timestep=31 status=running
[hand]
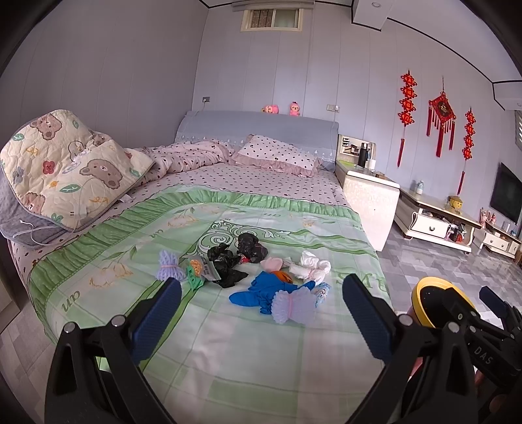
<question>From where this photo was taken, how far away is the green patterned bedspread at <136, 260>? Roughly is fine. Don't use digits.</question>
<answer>Four hundred thirty-four millimetres</answer>
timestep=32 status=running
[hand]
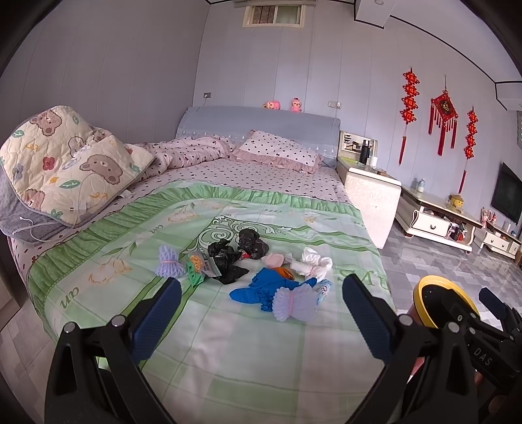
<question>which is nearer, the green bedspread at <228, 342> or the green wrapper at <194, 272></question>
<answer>The green bedspread</answer>
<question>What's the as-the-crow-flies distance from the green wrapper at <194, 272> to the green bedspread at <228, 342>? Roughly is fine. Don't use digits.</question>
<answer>One hundred seventy-three millimetres</answer>
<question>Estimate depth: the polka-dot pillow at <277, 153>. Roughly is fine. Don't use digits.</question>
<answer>One thousand seven hundred forty-nine millimetres</answer>
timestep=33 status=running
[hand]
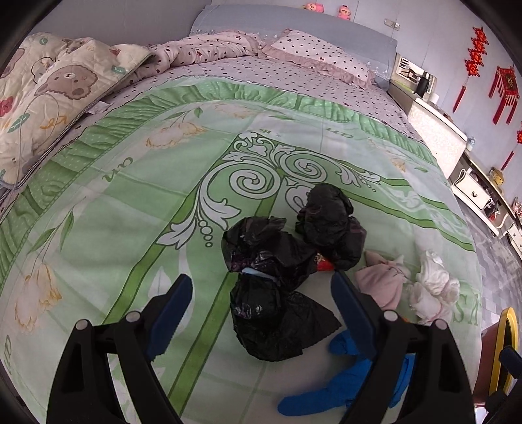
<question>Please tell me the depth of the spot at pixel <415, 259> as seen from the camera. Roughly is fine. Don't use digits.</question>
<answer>Two hundred thirteen millimetres</answer>
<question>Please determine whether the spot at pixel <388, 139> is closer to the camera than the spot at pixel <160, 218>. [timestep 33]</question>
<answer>No</answer>
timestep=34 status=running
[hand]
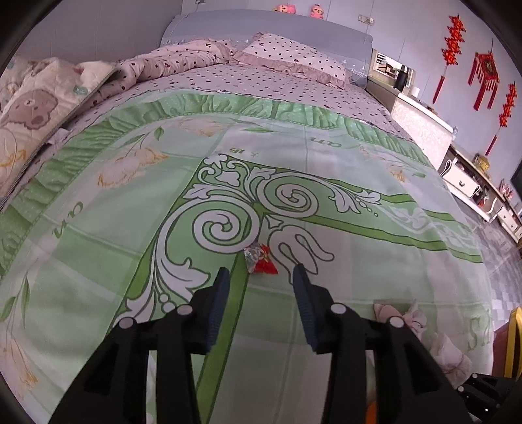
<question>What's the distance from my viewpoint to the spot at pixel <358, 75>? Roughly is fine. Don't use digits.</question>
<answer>One thousand one hundred sixty-eight millimetres</answer>
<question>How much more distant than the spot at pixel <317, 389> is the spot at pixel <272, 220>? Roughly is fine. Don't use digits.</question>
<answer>One hundred five millimetres</answer>
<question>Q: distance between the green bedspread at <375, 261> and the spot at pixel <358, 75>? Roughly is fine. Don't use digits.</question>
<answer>One thousand seven hundred thirteen millimetres</answer>
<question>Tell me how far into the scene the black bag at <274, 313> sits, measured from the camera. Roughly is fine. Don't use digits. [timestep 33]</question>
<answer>One hundred forty millimetres</answer>
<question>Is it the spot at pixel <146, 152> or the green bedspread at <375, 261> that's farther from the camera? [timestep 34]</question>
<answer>The spot at pixel <146, 152></answer>
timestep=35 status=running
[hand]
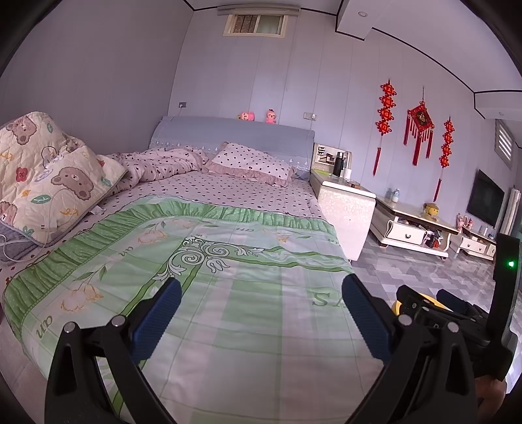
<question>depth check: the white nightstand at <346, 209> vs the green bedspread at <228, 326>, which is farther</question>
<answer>The white nightstand</answer>
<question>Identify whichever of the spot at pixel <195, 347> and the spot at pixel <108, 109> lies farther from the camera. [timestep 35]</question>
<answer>The spot at pixel <108, 109></answer>
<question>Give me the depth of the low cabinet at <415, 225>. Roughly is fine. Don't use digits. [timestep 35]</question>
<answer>One thousand eight hundred seventy-four millimetres</answer>
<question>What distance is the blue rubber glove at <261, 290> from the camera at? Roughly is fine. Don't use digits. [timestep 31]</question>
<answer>Three hundred seventy-one millimetres</answer>
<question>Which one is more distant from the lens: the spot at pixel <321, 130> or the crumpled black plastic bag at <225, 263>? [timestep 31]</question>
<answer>The spot at pixel <321, 130></answer>
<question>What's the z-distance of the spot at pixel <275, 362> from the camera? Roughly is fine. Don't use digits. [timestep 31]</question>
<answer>Two hundred fifty-eight millimetres</answer>
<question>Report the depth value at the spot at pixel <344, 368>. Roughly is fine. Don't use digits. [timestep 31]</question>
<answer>Two hundred forty-one millimetres</answer>
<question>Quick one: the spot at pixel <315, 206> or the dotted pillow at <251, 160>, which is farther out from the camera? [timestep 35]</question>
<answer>The dotted pillow at <251, 160></answer>
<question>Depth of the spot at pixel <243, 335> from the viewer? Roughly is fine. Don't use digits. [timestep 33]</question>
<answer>One hundred twenty-eight millimetres</answer>
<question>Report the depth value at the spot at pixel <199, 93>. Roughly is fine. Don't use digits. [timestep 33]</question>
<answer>Four hundred sixty-six millimetres</answer>
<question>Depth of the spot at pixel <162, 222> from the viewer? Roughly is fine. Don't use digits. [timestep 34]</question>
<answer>One hundred ninety-two millimetres</answer>
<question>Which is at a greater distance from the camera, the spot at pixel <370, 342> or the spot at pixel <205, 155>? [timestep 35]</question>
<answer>The spot at pixel <205, 155></answer>
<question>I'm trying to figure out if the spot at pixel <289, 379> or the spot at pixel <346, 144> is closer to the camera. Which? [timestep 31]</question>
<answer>The spot at pixel <289, 379></answer>
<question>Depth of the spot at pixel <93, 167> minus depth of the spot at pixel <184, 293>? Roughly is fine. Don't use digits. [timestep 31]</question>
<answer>Two hundred ninety-seven millimetres</answer>
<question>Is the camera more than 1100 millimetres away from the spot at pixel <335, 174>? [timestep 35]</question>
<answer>Yes</answer>
